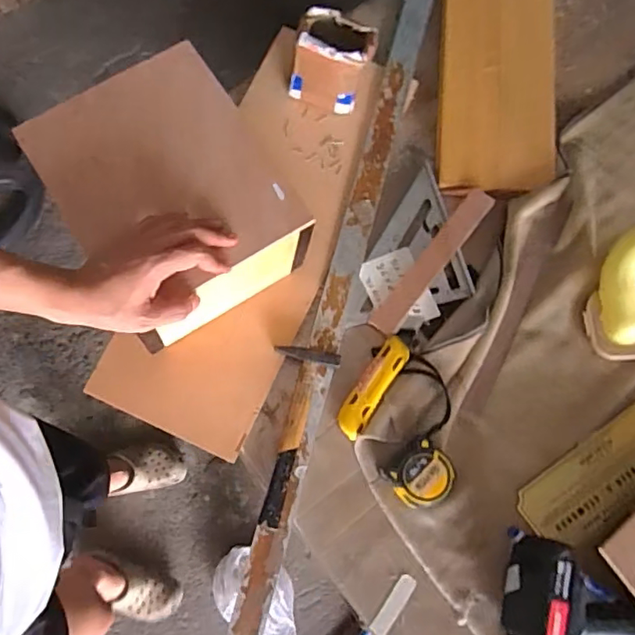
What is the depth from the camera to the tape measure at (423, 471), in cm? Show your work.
Edges: (399, 450), (442, 501)
Real size across the view ≈ 7.4 cm
Size in pixels = sqrt((442 - 399)^2 + (501 - 450)^2) = 67 px
Focal length ≈ 550 px
Distance from the camera = focal length * real size / size in pixels = 550 * 7.4 / 67 = 60.7 cm
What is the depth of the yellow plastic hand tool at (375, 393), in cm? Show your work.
Edges: (402, 340), (343, 433)
Real size across the view ≈ 12.9 cm
Size in pixels = sqrt((402 - 343)^2 + (433 - 340)^2) = 110 px
Distance from the camera = focal length * real size / size in pixels = 550 * 12.9 / 110 = 64.5 cm
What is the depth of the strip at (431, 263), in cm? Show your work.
Edges: (485, 193), (376, 332)
Real size across the view ≈ 21.5 cm
Size in pixels = sqrt((485 - 376)^2 + (332 - 193)^2) = 177 px
Distance from the camera = focal length * real size / size in pixels = 550 * 21.5 / 177 = 66.8 cm
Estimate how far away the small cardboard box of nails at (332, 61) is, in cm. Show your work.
Edges: (340, 12), (307, 104)
Real size across the view ≈ 12.1 cm
Size in pixels = sqrt((340 - 307)^2 + (104 - 12)^2) = 98 px
Distance from the camera = focal length * real size / size in pixels = 550 * 12.1 / 98 = 67.9 cm
